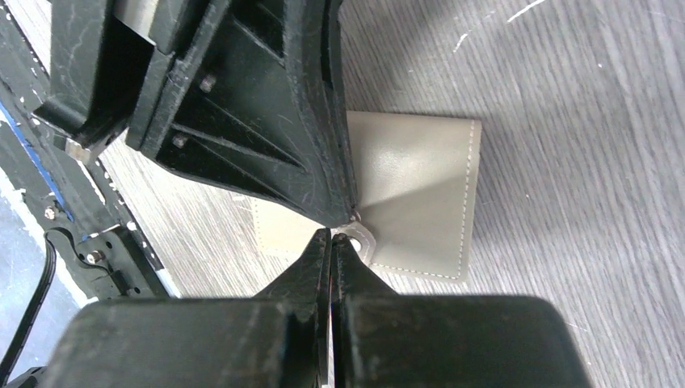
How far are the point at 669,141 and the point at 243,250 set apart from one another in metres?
0.215

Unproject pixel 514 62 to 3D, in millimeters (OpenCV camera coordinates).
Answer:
(70, -54, 138)

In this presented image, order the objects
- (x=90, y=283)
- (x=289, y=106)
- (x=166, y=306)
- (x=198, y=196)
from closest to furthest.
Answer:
(x=166, y=306) → (x=289, y=106) → (x=198, y=196) → (x=90, y=283)

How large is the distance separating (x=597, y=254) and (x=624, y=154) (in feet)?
0.147

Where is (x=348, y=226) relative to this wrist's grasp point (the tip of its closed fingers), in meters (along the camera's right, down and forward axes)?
(0.007, -0.006, 0.002)

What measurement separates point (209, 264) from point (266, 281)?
0.045 meters

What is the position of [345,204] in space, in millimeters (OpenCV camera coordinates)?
(3, 2, 138)

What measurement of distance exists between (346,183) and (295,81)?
56 mm

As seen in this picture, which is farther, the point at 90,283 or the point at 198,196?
the point at 90,283

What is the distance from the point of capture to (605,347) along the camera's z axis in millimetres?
165

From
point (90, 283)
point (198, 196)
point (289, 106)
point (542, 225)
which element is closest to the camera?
point (289, 106)

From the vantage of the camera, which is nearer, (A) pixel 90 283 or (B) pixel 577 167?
(B) pixel 577 167

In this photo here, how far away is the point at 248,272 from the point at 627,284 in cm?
20.3

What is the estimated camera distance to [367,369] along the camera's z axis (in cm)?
3.2

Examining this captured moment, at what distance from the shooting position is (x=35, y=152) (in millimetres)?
263

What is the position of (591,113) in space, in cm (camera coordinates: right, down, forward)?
(9.9, -3.3, 13.5)

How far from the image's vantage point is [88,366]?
0.031 m

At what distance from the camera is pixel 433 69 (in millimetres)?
149

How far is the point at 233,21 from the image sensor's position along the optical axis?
0.081m

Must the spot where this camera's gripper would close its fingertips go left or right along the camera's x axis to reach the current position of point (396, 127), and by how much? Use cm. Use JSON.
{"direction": "right", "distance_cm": 2.7}

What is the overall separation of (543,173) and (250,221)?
0.157m

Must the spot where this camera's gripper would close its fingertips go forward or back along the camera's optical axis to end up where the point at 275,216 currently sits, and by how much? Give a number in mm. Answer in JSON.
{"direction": "forward", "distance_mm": 26}

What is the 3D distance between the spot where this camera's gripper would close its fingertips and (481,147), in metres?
0.078

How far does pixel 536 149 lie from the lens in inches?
5.73

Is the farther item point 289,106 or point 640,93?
point 640,93

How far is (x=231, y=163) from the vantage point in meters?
0.131

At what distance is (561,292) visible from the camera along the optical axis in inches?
6.41
